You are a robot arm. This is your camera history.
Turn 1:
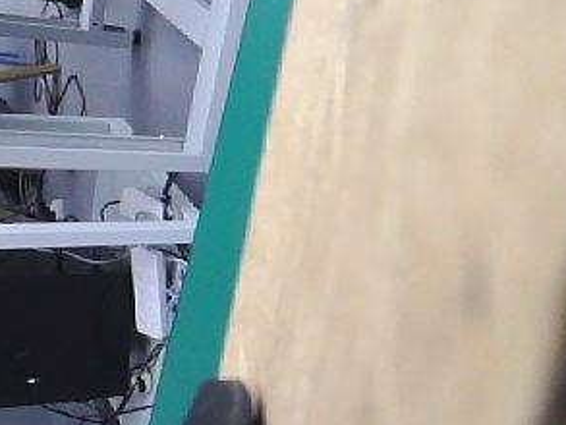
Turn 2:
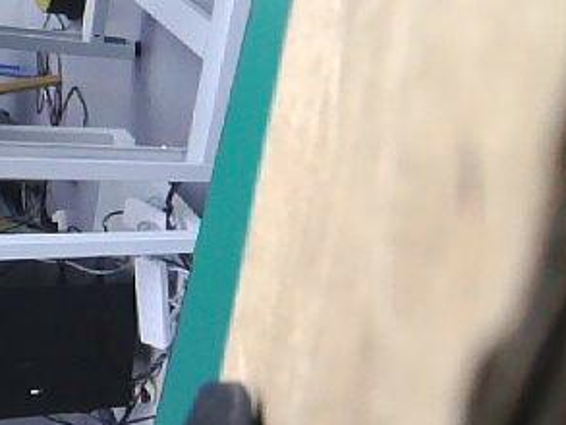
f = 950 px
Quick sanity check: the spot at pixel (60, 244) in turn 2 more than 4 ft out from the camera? Yes.
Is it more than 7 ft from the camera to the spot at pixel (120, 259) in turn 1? Yes.
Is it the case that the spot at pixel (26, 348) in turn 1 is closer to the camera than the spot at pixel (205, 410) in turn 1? No.
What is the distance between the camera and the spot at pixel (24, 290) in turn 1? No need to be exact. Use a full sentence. Looking through the camera, the spot at pixel (24, 290) in turn 1 is about 9 ft away.
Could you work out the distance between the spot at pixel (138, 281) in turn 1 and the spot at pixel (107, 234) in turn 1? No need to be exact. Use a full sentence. The spot at pixel (138, 281) in turn 1 and the spot at pixel (107, 234) in turn 1 sit about 1 ft from each other.
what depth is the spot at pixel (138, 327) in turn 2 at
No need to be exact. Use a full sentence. The range from the camera to the spot at pixel (138, 327) in turn 2 is 10 ft.
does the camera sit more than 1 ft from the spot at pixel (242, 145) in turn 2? Yes.
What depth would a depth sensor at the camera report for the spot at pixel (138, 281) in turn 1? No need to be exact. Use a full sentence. Measured from the camera, the spot at pixel (138, 281) in turn 1 is 9 ft away.
